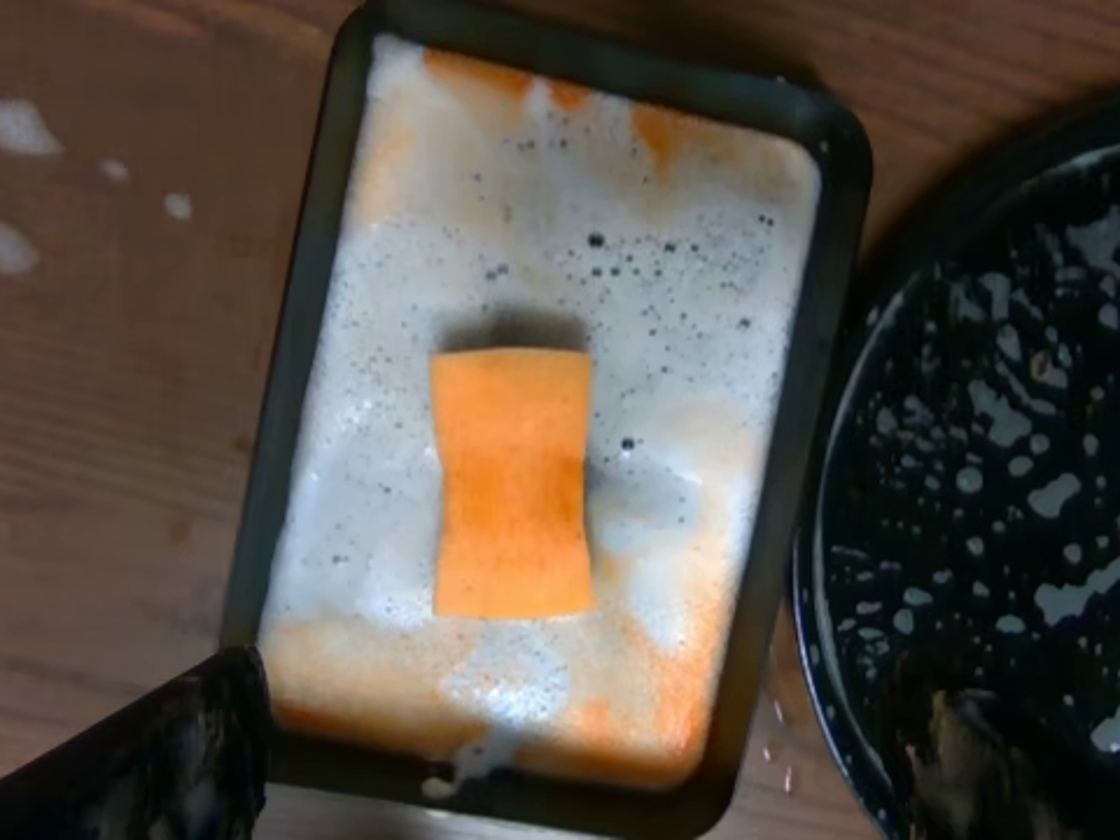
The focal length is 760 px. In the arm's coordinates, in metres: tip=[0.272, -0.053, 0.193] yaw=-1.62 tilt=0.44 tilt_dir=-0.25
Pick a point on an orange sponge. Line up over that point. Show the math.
Orange sponge: pixel (514, 481)
Spot straight below the gripper: (527, 503)
Gap right in the picture ≈ -0.004 m
Gap up in the picture ≈ 0.008 m
Picture right, in the arm's axes = (cos(yaw), sin(yaw)) = (cos(-1.62), sin(-1.62)) = (-0.049, -0.999)
Picture up, in the arm's axes = (-sin(yaw), cos(yaw)) = (0.999, -0.049)
Move = gap right * picture right + gap up * picture up = -0.004 * (-0.049, -0.999) + 0.008 * (0.999, -0.049) = (0.008, 0.004) m
Target = tip + move = (0.272, -0.053) + (0.008, 0.004) = (0.280, -0.049) m
Length of the move = sqrt(0.008^2 + 0.004^2) = 0.009 m
Lined up before moving (within 0.02 m)? 0.009 < 0.02, so yes
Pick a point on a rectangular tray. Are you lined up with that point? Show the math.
Rectangular tray: pixel (304, 421)
Spot straight below the gripper: (527, 503)
Gap right in the picture ≈ -0.081 m
Gap up in the picture ≈ 0.028 m
Picture right, in the arm's axes = (cos(yaw), sin(yaw)) = (cos(-1.62), sin(-1.62)) = (-0.049, -0.999)
Picture up, in the arm's axes = (-sin(yaw), cos(yaw)) = (0.999, -0.049)
Move = gap right * picture right + gap up * picture up = -0.081 * (-0.049, -0.999) + 0.028 * (0.999, -0.049) = (0.032, 0.080) m
Target = tip + move = (0.272, -0.053) + (0.032, 0.080) = (0.304, 0.027) m
Length of the move = sqrt(0.032^2 + 0.080^2) = 0.086 m
Lined up (within 0.02 m)? 0.086 >= 0.02, so no
